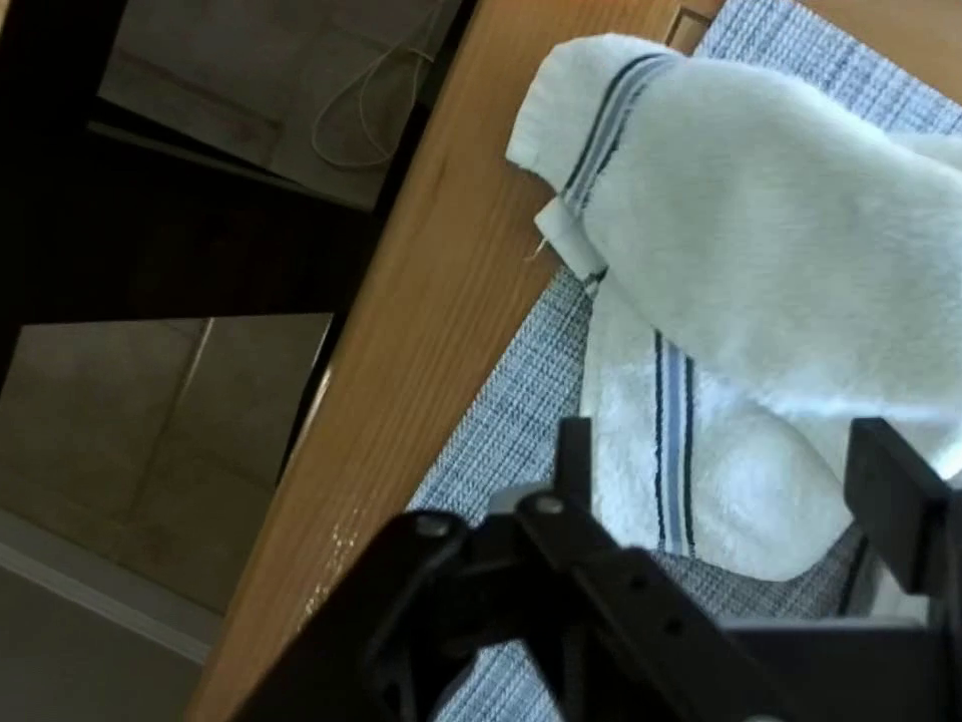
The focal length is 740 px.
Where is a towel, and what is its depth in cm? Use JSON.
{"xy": [796, 232], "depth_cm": 27.8}
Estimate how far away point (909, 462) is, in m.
0.14
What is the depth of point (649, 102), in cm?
29.5
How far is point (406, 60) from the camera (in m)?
0.94
